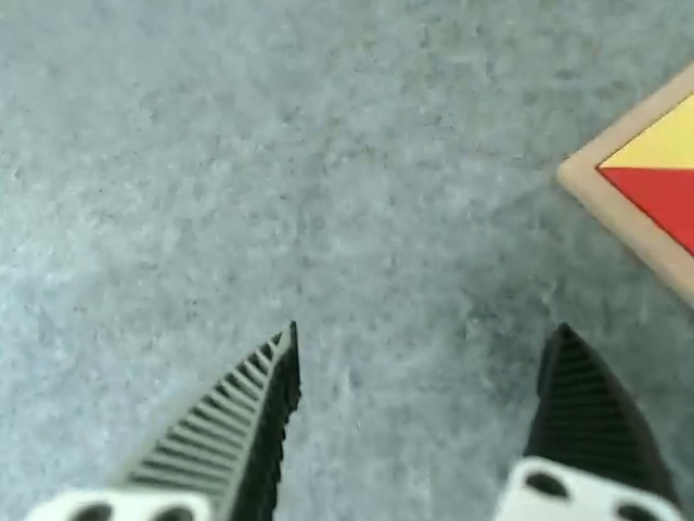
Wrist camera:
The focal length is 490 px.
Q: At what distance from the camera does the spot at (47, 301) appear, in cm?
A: 28.1 cm
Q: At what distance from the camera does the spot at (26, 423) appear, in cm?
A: 26.0 cm
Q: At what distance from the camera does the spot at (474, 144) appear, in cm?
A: 22.7 cm
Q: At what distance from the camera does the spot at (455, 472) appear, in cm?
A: 18.5 cm
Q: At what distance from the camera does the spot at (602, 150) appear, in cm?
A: 20.2 cm
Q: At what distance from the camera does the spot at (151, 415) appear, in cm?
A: 23.7 cm
